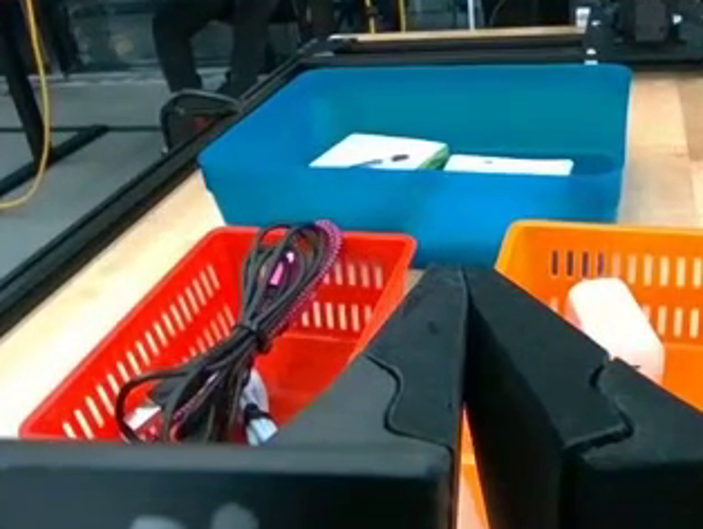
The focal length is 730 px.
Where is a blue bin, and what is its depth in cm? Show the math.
Pixel: (525, 110)
Edge pixels: (200, 165), (623, 165)
Size in pixels = 623 - 200 = 423 px
Physical size ≈ 29.0 cm
Depth = focal length * physical size / size in pixels = 730 * 29.0 / 423 = 50.0 cm
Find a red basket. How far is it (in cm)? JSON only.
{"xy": [180, 321], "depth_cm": 34.9}
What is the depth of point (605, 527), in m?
0.052
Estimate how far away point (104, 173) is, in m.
2.871
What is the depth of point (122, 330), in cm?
31.5
